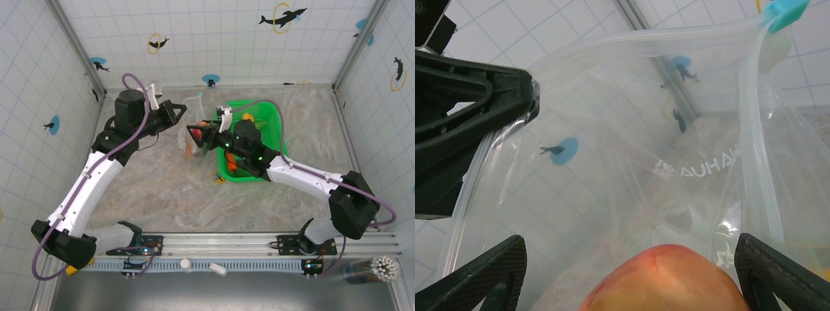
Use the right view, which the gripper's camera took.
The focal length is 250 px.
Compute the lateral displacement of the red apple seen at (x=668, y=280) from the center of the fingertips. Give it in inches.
0.5 in to the right
